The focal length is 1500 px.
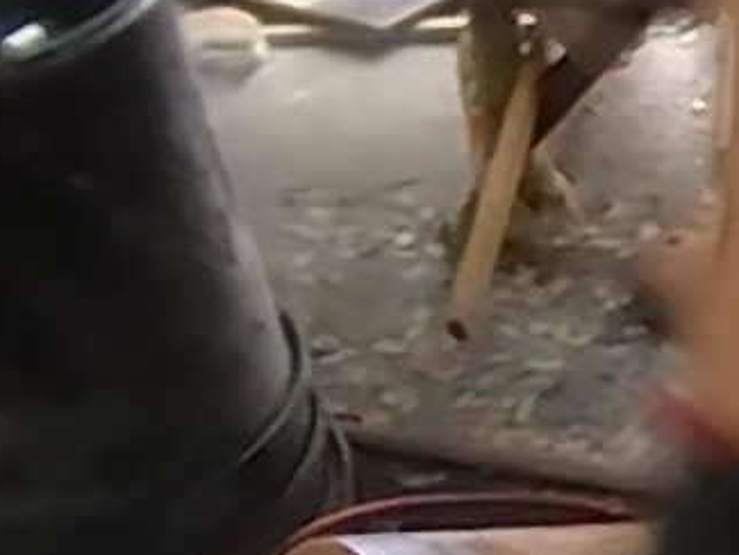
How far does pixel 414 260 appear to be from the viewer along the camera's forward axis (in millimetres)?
1427

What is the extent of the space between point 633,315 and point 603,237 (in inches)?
5.47

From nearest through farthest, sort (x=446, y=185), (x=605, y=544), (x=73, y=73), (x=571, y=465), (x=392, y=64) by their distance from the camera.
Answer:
1. (x=605, y=544)
2. (x=73, y=73)
3. (x=571, y=465)
4. (x=446, y=185)
5. (x=392, y=64)

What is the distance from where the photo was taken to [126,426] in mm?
926

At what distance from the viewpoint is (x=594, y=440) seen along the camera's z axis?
45.49 inches

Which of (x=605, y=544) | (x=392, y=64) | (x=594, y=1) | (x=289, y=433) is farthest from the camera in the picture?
(x=392, y=64)

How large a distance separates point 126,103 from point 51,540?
0.901 feet

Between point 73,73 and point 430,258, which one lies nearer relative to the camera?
point 73,73

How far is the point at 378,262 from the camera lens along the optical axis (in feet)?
4.72

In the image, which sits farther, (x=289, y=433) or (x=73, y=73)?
(x=289, y=433)

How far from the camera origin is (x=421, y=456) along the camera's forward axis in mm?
1168

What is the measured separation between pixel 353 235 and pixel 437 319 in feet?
0.59

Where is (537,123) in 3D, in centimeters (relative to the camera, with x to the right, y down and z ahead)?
(14.6, -13.3, 129.6)

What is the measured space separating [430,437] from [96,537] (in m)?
0.34

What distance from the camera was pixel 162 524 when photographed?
95.7 centimetres

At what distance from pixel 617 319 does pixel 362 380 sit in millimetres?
224

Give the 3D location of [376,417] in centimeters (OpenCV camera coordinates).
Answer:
(0.6, 11.3, 121.9)

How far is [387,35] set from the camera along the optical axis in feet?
6.01

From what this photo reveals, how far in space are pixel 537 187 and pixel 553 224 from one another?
37 mm

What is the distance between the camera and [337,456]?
118.4 cm

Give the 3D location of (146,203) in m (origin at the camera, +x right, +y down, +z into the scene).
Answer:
(-0.126, -0.042, 0.875)

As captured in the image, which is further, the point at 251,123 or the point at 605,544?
the point at 251,123

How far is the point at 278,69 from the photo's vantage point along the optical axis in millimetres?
1767
